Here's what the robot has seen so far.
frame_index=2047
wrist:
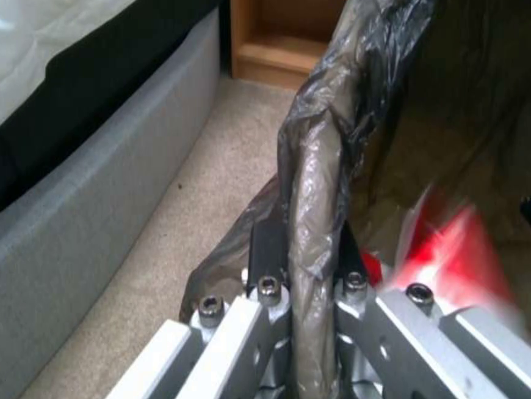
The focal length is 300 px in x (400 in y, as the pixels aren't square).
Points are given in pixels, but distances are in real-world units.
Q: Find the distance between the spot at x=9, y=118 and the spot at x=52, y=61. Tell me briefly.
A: Just about 81 millimetres.
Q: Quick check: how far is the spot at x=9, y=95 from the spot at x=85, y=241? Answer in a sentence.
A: That's roughly 206 millimetres.
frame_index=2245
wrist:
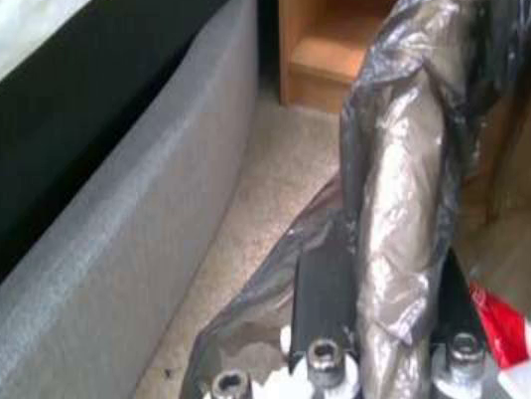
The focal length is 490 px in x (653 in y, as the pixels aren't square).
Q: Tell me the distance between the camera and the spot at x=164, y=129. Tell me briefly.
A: Depth: 564 millimetres.
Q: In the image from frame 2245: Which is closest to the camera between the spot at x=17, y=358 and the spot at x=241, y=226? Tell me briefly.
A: The spot at x=17, y=358.
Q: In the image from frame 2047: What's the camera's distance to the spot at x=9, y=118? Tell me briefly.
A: Somewhere near 394 millimetres.
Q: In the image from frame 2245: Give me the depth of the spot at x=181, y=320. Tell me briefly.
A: 625 millimetres.
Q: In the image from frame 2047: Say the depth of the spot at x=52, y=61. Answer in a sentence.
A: I'd say 422 millimetres.
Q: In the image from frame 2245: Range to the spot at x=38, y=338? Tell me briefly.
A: Maybe 421 millimetres.
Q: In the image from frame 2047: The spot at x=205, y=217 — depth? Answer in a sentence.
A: The spot at x=205, y=217 sits about 648 millimetres away.
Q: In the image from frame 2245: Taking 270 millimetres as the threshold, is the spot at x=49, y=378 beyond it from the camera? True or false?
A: True
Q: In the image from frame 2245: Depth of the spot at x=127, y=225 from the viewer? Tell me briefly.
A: Looks like 508 millimetres.
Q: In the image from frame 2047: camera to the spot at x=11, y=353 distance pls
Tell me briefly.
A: Estimated at 419 millimetres.
